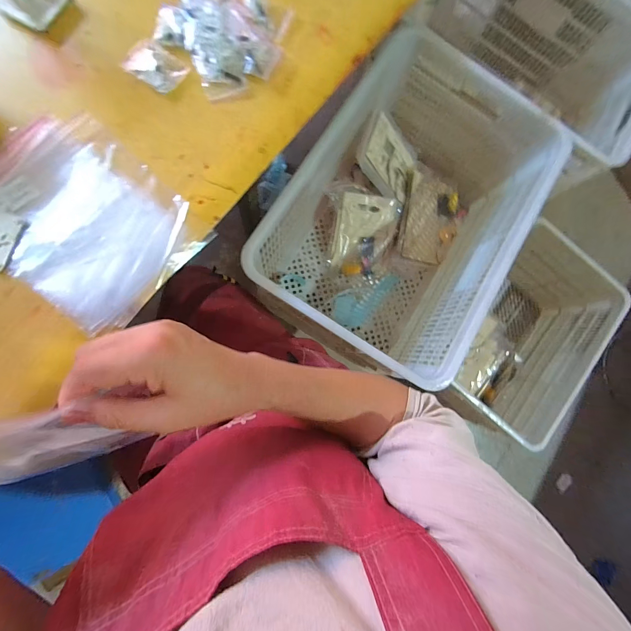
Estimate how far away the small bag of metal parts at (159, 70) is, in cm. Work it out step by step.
Endpoints: (131, 50), (180, 83)
Actual size ≈ 8.3 cm
Size in the image = sqrt((180 - 131)^2 + (83 - 50)^2) = 59 px
Focal length ≈ 300 px
Depth = focal length * actual size / size in the image = 300 * 8.3 / 59 = 42.2 cm
